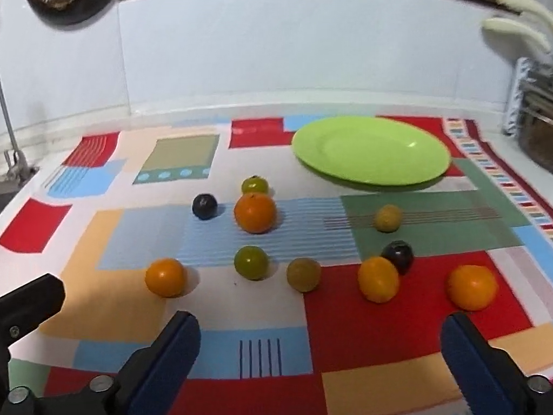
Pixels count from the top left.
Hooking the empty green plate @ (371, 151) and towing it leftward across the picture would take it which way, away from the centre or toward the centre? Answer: Toward the centre
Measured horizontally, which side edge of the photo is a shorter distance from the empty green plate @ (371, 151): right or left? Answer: Right
